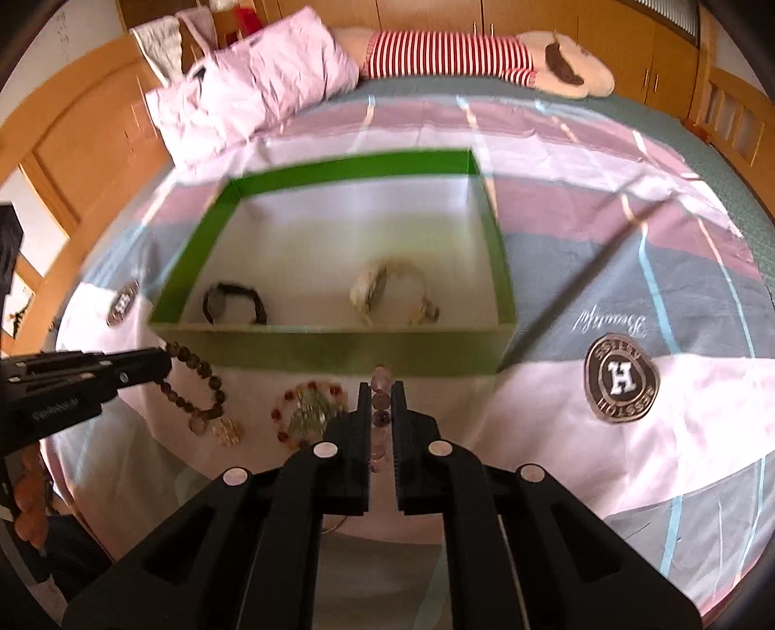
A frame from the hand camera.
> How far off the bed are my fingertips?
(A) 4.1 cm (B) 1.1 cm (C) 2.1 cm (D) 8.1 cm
D
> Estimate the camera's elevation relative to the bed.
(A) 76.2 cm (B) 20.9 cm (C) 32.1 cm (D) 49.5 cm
B
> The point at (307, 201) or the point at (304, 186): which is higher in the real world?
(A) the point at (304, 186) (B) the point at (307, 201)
A
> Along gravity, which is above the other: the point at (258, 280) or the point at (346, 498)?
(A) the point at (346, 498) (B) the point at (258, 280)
A
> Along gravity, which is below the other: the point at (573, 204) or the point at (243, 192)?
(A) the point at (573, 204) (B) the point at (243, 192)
A
